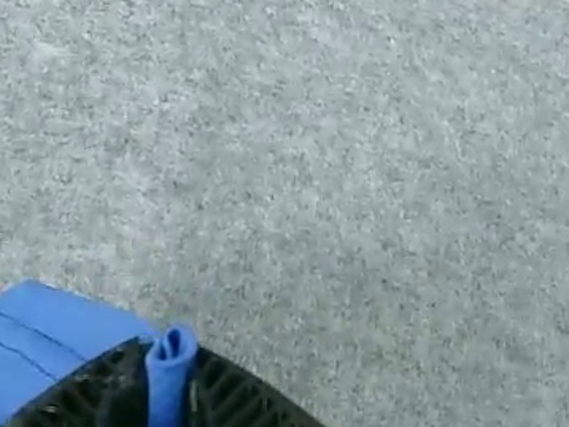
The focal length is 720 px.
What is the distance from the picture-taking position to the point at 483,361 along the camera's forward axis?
33.8 cm

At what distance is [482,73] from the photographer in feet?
1.262

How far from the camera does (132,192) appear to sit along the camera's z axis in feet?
1.012

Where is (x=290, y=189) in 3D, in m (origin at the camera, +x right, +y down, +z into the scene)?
(0.002, -0.011, 0.333)

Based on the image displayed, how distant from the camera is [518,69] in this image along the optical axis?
1.289 feet

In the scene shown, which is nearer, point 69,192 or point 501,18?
point 69,192

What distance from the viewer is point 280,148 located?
13.29 inches

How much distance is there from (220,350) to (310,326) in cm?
4.2

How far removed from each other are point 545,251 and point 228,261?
158mm

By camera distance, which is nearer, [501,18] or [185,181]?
[185,181]

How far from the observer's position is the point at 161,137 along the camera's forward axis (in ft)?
1.050

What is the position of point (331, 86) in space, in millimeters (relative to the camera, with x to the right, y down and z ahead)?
(22, -61, 356)

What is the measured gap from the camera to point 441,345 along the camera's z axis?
0.333 m

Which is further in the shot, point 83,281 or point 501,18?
point 501,18

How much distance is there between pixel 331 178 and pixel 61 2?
14.8 centimetres

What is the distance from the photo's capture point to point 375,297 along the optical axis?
13.01 inches

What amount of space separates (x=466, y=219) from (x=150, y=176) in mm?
152

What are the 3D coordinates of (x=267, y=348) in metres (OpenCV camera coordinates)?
(-0.007, 0.058, 0.307)

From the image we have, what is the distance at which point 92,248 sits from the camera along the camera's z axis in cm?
29.7

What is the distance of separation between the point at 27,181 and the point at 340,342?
0.497 feet

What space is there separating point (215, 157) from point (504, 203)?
0.473ft
